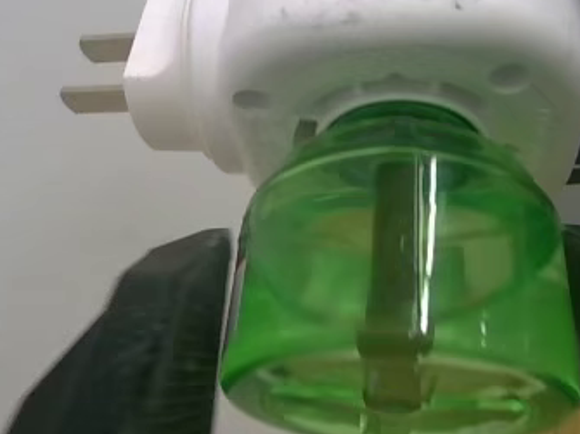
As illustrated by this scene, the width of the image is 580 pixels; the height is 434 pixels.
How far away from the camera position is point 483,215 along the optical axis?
76mm

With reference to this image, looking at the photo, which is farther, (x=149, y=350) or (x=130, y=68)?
(x=130, y=68)

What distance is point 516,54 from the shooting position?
0.078 m

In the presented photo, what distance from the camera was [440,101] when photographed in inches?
3.34

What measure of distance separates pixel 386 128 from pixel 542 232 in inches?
0.88

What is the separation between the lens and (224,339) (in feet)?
0.272

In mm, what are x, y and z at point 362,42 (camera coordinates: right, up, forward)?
(8, 20, 78)

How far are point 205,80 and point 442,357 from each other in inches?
1.95

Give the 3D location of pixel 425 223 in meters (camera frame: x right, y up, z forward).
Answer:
(0.015, -0.001, 0.075)

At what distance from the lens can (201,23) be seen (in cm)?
9.5

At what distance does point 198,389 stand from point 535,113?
54 mm

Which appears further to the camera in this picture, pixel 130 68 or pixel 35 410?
pixel 130 68

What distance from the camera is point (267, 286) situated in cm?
8.0

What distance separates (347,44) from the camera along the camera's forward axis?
0.258 feet

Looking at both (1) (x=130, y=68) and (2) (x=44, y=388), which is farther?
(1) (x=130, y=68)

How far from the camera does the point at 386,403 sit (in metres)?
0.084

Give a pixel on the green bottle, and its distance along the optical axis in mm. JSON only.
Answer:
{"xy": [399, 296], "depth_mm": 74}
